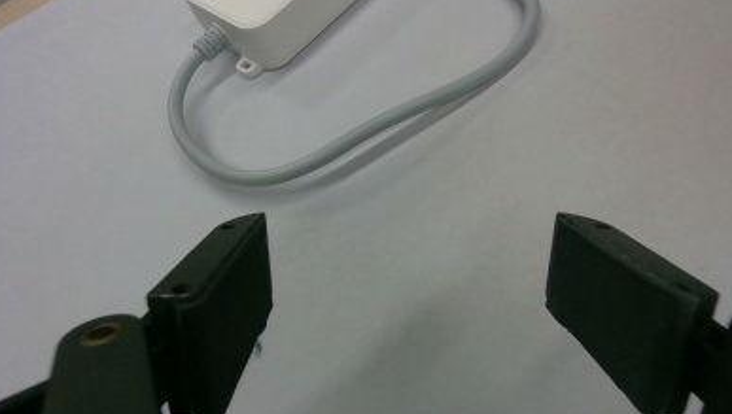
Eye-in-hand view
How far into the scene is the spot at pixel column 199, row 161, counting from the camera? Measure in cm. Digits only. 19.4
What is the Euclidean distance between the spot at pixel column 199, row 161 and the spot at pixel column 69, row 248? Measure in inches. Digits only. 3.0
